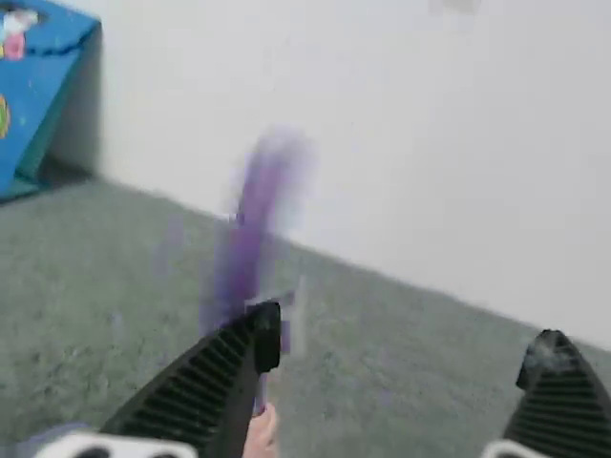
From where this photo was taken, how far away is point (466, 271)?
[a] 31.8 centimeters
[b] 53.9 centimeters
b
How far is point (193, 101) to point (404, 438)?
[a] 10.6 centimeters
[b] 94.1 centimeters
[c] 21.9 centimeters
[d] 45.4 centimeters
d
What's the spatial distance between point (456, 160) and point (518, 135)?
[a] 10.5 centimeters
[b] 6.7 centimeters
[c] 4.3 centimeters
b
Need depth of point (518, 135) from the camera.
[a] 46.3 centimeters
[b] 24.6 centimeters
a
